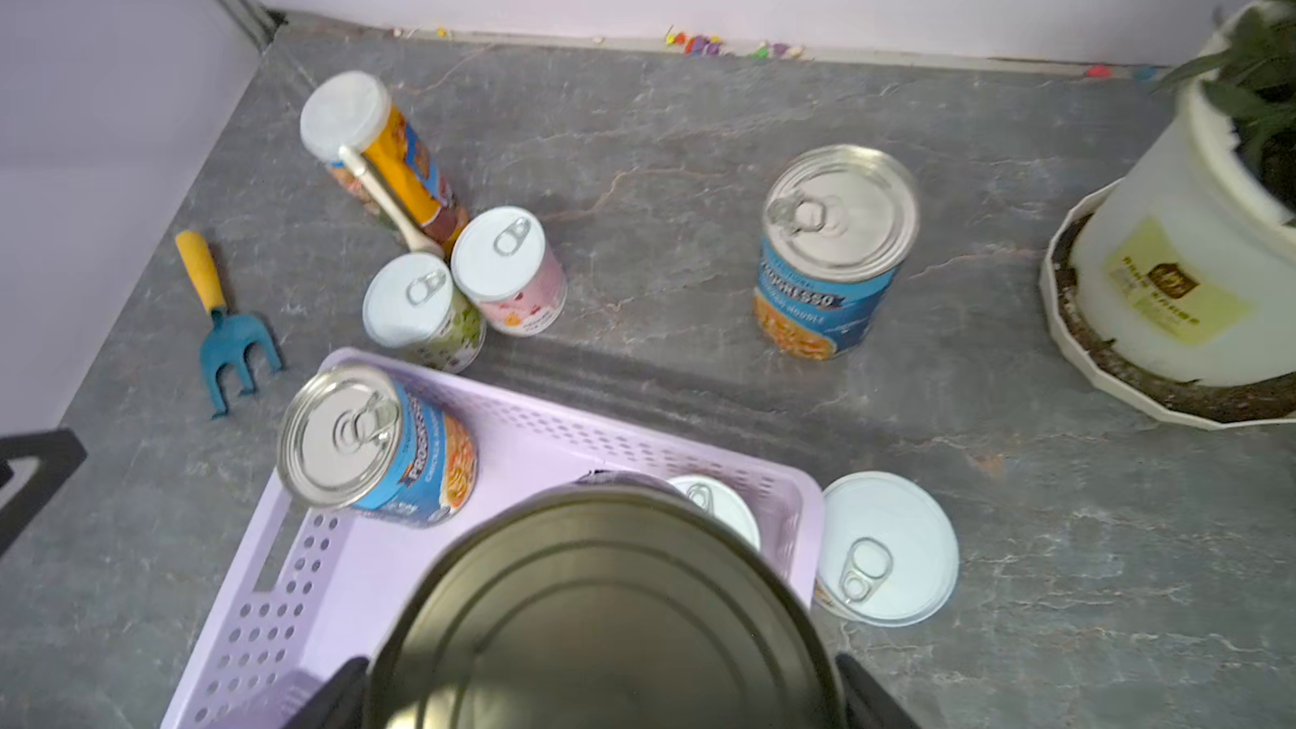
Q1. Estimate depth: the orange can seen at (353, 115). (in centimetres) Just the number.
A1. 37

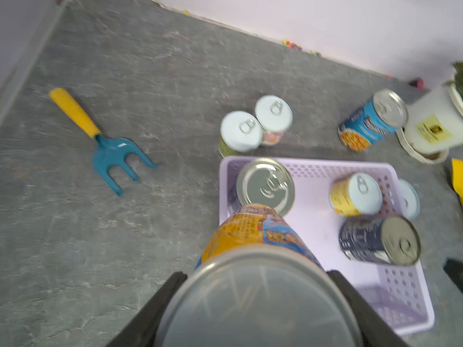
Q2. Estimate depth: the dark-blue can seen at (381, 240). (in centimetres) Just the number.
A2. 30

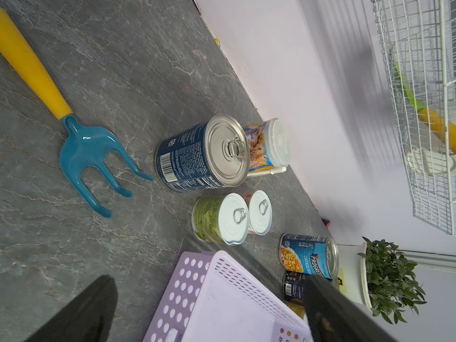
Q3. Estimate depth: the dark-blue can seen at (202, 158). (in centimetres) Just the number.
A3. 23

